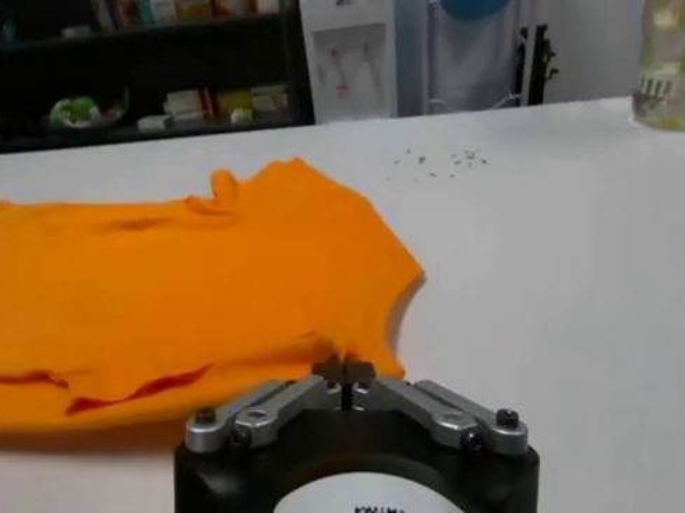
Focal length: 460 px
The surface at column 123, row 141 sits 187 cm from the camera.
The surface at column 204, row 151 sits 66 cm from the camera.
The surface at column 558, row 215 sits 42 cm from the camera.
